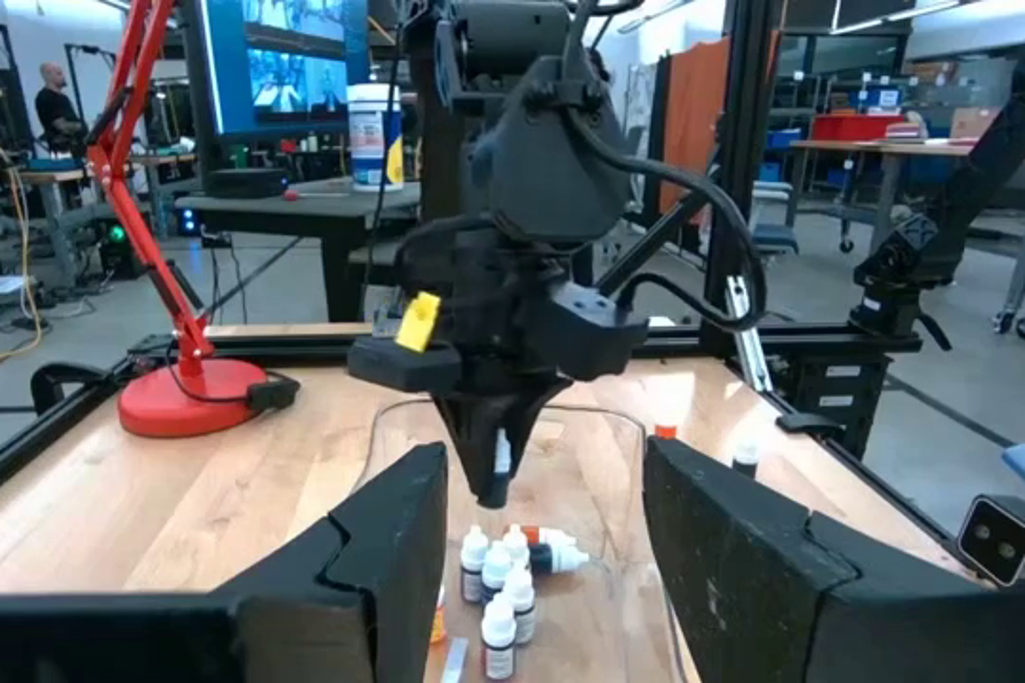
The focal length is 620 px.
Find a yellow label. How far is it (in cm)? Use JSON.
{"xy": [412, 338], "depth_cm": 30.7}
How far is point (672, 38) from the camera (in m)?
4.52
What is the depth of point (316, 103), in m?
1.35
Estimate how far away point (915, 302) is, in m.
0.79
